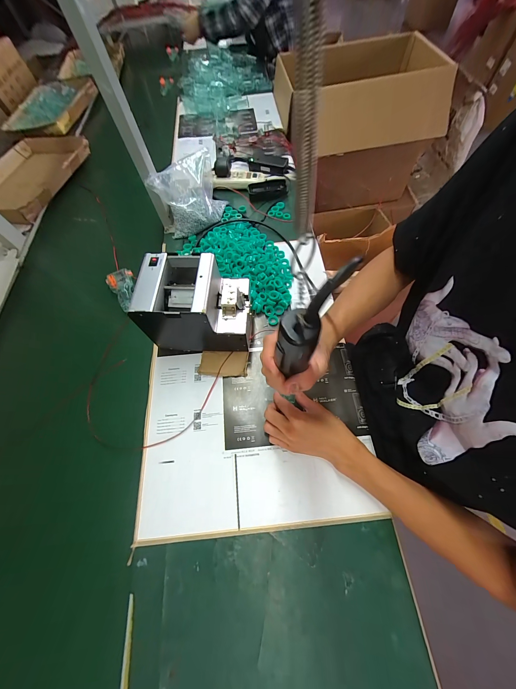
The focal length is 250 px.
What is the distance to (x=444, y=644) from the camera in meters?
0.816

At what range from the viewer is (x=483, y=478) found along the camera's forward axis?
27.1 cm

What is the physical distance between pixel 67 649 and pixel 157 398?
0.550 metres

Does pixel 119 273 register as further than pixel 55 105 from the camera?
No

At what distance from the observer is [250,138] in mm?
847

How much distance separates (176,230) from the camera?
2.128 feet

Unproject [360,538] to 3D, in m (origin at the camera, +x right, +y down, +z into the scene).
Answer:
(0.151, 0.287, 0.365)

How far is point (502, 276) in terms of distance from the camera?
23.8 centimetres

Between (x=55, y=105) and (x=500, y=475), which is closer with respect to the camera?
(x=500, y=475)

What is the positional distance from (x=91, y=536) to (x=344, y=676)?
27.19 inches

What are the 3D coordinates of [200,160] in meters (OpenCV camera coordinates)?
(-0.137, -0.441, 0.591)

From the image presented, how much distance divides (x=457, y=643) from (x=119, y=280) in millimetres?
1525

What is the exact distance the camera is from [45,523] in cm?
65.1

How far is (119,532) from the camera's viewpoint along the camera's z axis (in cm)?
71.8

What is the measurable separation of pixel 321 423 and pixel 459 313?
23.0cm

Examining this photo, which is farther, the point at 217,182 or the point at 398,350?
the point at 217,182

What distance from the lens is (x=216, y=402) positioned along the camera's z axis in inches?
18.16

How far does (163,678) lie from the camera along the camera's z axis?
1.021ft

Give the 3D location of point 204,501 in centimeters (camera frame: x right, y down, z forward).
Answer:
(-8.7, 25.2, 39.7)

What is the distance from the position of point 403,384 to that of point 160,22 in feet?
6.530

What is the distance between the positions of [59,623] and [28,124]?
1543 millimetres

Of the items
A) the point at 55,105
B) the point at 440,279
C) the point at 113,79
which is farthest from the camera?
the point at 55,105

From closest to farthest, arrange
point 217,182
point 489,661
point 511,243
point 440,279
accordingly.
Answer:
1. point 511,243
2. point 440,279
3. point 217,182
4. point 489,661
